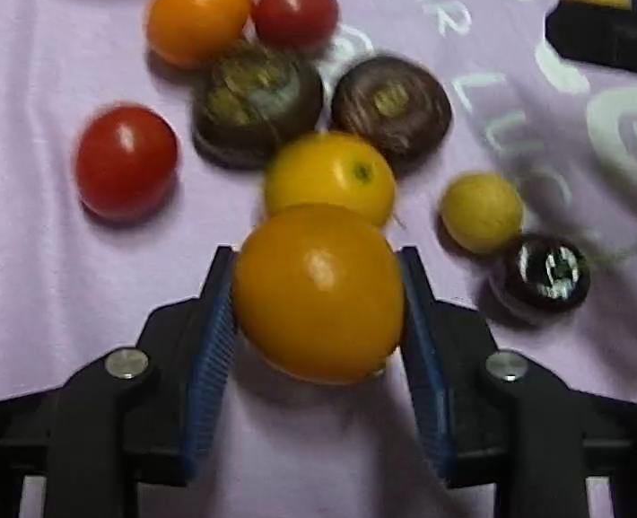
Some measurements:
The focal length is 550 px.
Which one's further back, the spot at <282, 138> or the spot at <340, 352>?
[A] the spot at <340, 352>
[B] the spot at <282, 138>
[B]
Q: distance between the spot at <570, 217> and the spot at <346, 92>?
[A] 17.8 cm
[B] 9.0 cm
[B]
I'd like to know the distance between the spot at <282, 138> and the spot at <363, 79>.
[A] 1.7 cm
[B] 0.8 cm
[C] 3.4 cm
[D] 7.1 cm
[C]
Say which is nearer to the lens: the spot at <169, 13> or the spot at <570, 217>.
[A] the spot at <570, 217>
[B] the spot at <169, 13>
[B]
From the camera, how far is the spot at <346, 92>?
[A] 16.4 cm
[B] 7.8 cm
[A]
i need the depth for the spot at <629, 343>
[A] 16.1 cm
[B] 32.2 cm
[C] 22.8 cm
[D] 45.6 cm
[A]
